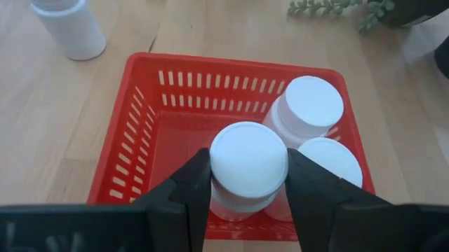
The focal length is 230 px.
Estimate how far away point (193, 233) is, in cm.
6.9
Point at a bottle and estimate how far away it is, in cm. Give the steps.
Pixel: (306, 110)
Edge pixels: (283, 92), (327, 131)
Span in pixels = √((327 − 283)² + (131 − 92)²) = 59 px
Actual span ≈ 3.5 cm
Depth = focal length × actual span / span in pixels = 230 × 3.5 / 59 = 13.6 cm
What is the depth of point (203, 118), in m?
0.201
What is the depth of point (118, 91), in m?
0.141
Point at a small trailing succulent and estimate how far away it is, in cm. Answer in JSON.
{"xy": [321, 10], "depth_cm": 29.0}
